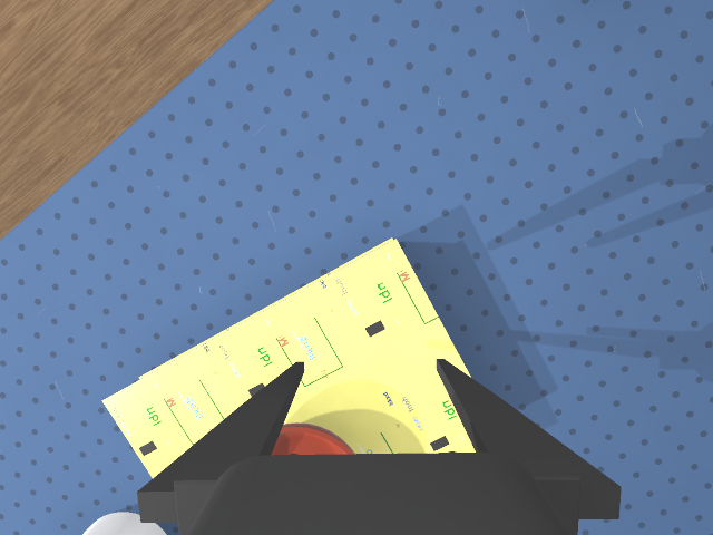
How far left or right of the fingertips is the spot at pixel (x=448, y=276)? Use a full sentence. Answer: Lining my fingers up with the spot at pixel (x=448, y=276) takes a sideways move of 57 mm right.
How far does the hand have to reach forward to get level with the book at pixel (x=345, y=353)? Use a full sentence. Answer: Moving straight along its axis, the tool tip reaches the level of the book at pixel (x=345, y=353) after 48 mm.
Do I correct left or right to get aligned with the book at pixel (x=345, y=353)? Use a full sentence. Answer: To center on the book at pixel (x=345, y=353), the arm must translate left.
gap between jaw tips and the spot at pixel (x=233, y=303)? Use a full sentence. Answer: The Euclidean distance from the gripper fingertips to the spot at pixel (x=233, y=303) is 131 mm.
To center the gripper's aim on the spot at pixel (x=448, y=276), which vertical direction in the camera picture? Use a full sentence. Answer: To line up on the spot at pixel (x=448, y=276), the camera view shows the gripper should go up.
